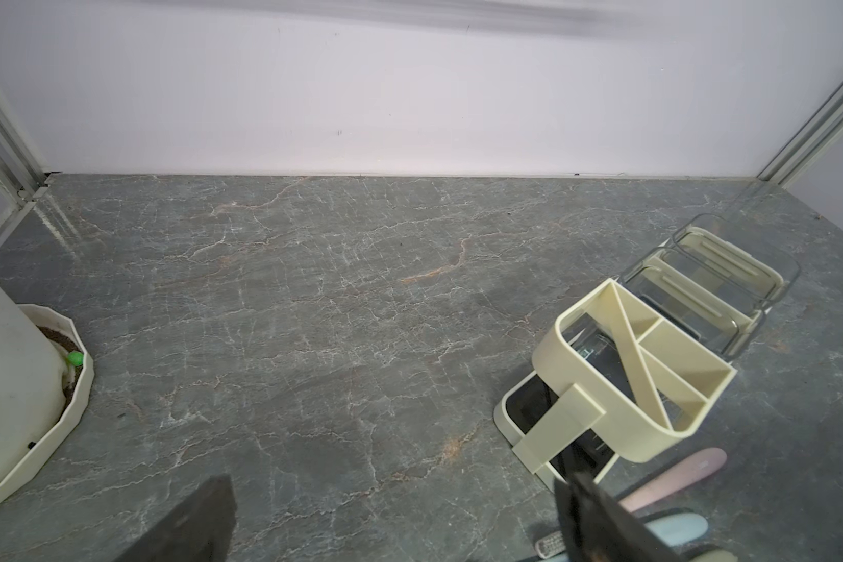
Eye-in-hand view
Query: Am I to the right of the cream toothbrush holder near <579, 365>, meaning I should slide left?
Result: Nope.
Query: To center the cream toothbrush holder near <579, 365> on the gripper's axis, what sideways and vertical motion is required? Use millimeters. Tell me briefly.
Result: It's 106 mm to the right and 29 mm down.
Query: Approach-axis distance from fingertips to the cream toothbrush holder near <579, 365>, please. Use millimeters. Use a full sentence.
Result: The axial distance from the jaws to the cream toothbrush holder near <579, 365> is 94 mm.
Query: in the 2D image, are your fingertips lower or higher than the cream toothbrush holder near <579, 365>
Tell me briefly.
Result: In the 2D image, the fingertips appear lower than the cream toothbrush holder near <579, 365>.
